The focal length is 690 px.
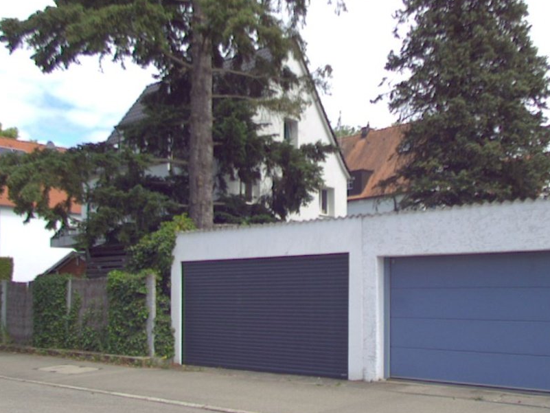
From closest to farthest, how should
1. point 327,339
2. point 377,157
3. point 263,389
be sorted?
1. point 263,389
2. point 327,339
3. point 377,157

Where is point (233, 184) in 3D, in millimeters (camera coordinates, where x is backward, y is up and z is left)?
(-23410, 695, 1384)

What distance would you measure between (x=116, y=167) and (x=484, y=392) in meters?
12.4

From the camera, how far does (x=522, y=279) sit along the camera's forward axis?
10.8m

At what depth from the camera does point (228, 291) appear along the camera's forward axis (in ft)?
48.4

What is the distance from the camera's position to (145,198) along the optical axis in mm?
19594

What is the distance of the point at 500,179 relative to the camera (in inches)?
880

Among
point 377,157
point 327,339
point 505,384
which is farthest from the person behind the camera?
point 377,157

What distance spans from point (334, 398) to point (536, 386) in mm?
3164

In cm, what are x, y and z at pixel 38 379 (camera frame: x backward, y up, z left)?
(-1486, -370, 522)

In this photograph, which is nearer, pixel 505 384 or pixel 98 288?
pixel 505 384

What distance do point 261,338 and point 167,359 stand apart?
9.02 feet

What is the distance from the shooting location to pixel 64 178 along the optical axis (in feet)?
60.6

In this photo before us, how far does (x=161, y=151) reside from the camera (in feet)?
70.5

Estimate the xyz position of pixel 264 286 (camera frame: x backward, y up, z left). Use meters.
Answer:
(-14.07, -1.60, 0.21)

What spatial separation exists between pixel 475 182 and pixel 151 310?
33.9ft

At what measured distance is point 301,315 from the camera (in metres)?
13.3

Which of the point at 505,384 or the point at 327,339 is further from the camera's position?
the point at 327,339

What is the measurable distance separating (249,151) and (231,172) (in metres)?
3.00

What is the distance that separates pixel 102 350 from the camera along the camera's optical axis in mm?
16609

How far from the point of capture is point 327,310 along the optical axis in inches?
511

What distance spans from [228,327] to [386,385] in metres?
4.00
